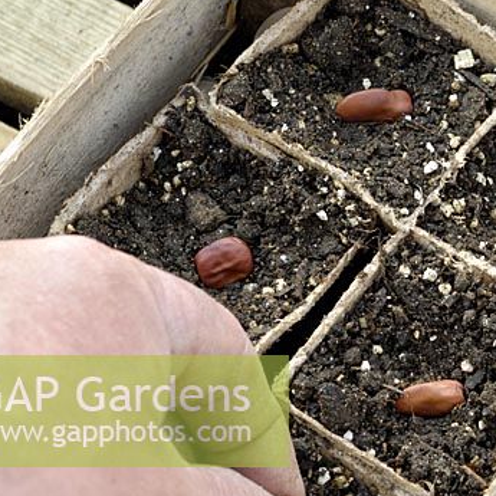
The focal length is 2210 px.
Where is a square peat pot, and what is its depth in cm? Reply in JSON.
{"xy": [220, 203], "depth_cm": 56.8}
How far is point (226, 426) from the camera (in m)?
0.498
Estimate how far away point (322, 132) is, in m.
0.576
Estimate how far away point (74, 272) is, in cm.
45.5
